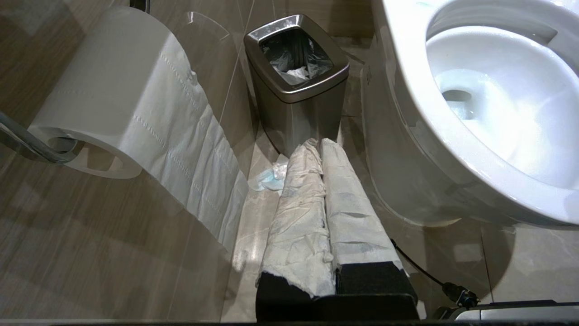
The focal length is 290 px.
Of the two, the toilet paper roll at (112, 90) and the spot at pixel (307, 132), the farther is the spot at pixel (307, 132).
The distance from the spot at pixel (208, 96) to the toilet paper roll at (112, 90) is 354 mm.
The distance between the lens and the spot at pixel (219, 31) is 552 mm.
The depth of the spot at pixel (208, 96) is 524 mm.
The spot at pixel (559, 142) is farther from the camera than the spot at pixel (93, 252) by 203 mm.
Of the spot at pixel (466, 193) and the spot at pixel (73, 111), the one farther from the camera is the spot at pixel (466, 193).
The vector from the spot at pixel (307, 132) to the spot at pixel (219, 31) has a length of 303 mm.
